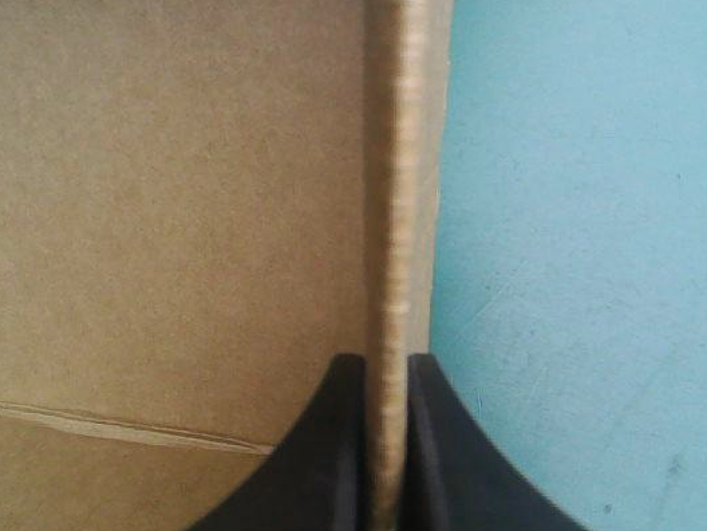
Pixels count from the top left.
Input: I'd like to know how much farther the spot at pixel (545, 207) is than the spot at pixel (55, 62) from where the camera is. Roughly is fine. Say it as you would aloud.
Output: eighteen centimetres
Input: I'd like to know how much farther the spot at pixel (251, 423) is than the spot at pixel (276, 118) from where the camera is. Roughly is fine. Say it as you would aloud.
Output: three centimetres
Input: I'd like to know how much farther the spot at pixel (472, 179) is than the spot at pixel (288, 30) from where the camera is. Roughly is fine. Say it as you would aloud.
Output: twenty centimetres
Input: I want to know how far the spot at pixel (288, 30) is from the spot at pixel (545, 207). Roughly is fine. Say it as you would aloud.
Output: twenty-three centimetres
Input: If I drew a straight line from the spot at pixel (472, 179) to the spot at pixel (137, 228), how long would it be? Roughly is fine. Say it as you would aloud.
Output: twenty-two centimetres
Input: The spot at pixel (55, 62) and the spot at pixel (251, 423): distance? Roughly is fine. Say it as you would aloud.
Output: eleven centimetres
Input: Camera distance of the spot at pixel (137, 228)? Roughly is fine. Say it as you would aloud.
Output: nineteen centimetres
